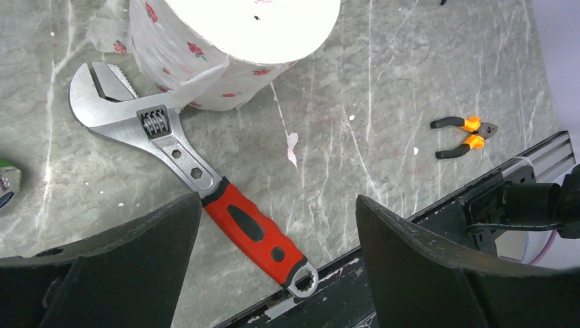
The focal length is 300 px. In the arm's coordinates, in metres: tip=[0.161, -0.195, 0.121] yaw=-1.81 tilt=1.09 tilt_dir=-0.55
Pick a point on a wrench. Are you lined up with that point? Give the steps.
Wrench: pixel (135, 121)
Spot straight below the gripper: (219, 200)
Offset right in the picture ≈ -0.063 m
Offset up in the picture ≈ 0.056 m
Picture right, in the arm's axes = (cos(yaw), sin(yaw)) = (cos(-1.81), sin(-1.81)) = (-0.237, -0.972)
Picture up, in the arm's axes = (-sin(yaw), cos(yaw)) = (0.972, -0.237)
Move = offset right · picture right + offset up · picture up = -0.063 · (-0.237, -0.972) + 0.056 · (0.972, -0.237) = (0.069, 0.048) m
Target = tip + move = (0.161, -0.195) + (0.069, 0.048) = (0.230, -0.147) m
Length of the move = √(0.069² + 0.048²) = 0.084 m
Lined up (within 0.02 m)? 0.084 ≥ 0.02, so no
